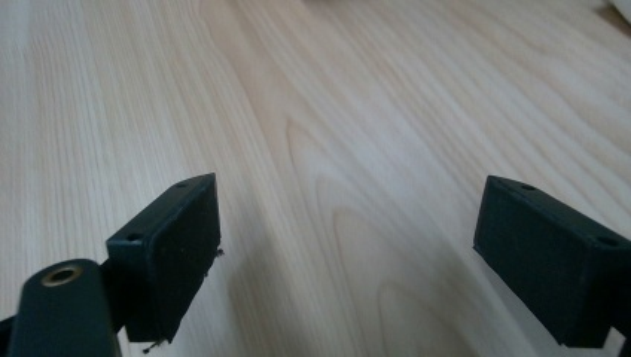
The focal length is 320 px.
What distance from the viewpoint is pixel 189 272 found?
0.077 m

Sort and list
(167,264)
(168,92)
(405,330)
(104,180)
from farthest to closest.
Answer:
1. (168,92)
2. (104,180)
3. (405,330)
4. (167,264)

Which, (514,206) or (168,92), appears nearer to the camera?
(514,206)

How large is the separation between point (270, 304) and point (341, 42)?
13.3 cm

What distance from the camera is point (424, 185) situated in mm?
125

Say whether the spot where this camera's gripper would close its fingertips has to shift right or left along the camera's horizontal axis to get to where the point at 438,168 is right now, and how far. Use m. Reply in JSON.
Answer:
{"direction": "right", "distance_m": 0.040}

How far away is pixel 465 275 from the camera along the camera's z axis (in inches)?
4.21

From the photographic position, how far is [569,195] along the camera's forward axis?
12.0 centimetres

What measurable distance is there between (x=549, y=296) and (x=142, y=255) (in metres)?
0.085

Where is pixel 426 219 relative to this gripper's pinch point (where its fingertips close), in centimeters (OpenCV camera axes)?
(3.2, 0.8, 0.5)

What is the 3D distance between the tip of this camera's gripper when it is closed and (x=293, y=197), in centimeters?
2.1

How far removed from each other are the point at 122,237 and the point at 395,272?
0.082 meters

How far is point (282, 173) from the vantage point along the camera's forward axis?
0.130 meters

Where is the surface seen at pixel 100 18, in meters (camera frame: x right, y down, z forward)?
(-0.127, -0.095, 0.191)

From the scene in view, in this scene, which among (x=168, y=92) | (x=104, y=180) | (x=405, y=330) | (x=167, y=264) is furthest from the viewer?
(x=168, y=92)

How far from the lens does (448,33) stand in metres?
0.169

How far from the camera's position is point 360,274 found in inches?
4.27

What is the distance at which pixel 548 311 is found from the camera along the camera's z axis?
71 millimetres

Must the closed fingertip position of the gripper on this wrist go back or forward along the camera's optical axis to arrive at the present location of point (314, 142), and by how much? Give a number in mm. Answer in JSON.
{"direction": "forward", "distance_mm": 25}

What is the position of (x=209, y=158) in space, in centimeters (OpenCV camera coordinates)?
(-4.4, -0.8, 13.6)

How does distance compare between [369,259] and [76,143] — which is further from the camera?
[76,143]

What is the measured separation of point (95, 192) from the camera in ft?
0.424

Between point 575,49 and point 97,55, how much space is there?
24.7 cm

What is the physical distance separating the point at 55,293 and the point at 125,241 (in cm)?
1.3

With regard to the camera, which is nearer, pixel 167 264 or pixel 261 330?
pixel 167 264

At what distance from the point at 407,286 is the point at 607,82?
0.450 ft

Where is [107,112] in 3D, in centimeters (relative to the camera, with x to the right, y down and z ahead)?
(-9.8, -3.1, 15.2)
